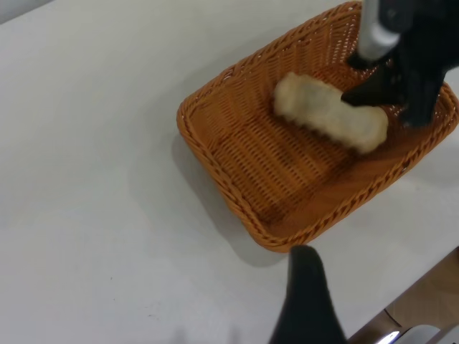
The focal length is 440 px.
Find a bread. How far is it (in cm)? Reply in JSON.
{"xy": [329, 113], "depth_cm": 51.1}
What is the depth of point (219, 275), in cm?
47.2
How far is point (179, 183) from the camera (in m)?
0.511
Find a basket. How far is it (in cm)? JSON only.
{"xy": [215, 172], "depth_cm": 43.0}
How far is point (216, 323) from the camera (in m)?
0.452
